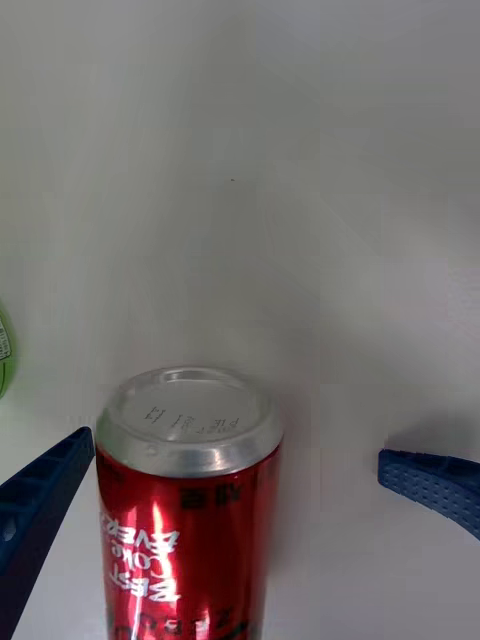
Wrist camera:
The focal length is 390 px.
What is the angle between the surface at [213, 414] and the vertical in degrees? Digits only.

3

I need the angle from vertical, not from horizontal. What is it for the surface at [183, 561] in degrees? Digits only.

72

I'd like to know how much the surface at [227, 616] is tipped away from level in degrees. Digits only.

43

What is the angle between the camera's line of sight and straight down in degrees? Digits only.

20

